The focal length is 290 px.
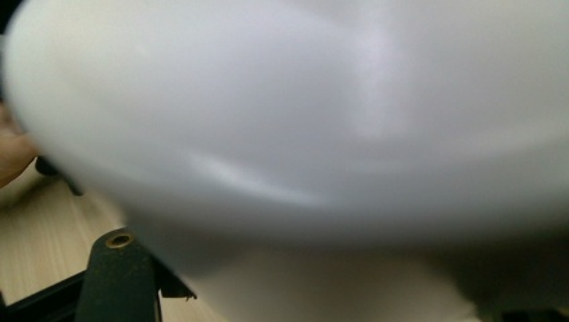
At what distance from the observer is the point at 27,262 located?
0.258m

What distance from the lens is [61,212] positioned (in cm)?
28.9

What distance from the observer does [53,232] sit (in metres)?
0.275

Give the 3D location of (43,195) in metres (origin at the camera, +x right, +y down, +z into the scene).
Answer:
(-0.253, 0.036, 0.305)

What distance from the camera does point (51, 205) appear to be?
11.63 inches

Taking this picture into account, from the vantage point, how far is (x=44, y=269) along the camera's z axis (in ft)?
0.828

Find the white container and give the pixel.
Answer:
(302, 121)

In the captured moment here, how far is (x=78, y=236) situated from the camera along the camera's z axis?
0.271m

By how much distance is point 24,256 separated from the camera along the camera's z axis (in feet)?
0.859

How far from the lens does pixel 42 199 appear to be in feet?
0.988
